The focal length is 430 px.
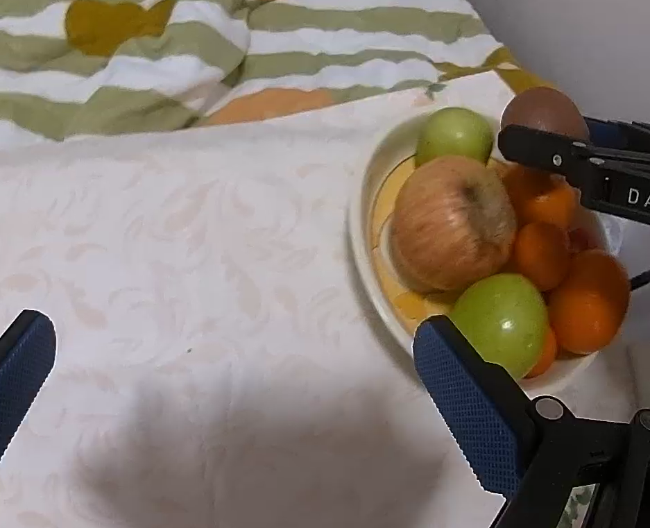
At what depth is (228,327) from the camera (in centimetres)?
22.0

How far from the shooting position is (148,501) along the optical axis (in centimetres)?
17.5

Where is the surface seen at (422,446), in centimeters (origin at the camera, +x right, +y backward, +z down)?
(5.7, -21.8, 10.1)

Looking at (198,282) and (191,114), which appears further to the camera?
(191,114)

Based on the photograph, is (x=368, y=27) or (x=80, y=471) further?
(x=368, y=27)

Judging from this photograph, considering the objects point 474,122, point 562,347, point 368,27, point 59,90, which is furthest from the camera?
point 368,27

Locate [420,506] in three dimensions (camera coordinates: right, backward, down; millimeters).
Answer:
(58, -204, 133)

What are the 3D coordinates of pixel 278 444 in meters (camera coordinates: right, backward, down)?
(-0.019, -0.203, 0.092)

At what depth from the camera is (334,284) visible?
0.244 m

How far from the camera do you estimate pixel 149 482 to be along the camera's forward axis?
0.587 feet

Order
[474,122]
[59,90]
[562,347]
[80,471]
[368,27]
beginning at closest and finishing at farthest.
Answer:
[80,471], [562,347], [474,122], [59,90], [368,27]

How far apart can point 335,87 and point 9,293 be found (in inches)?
17.51

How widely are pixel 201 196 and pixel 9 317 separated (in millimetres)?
136

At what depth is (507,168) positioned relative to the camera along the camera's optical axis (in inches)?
10.58

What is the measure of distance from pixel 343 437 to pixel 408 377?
0.049m

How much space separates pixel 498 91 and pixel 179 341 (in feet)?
1.066

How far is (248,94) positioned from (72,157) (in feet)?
1.039

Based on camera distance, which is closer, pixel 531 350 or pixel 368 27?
pixel 531 350

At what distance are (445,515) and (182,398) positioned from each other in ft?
0.521

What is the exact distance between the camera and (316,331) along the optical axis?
23.1cm

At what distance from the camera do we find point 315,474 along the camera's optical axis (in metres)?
0.201

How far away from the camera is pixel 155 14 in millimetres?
520

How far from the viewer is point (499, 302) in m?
0.184
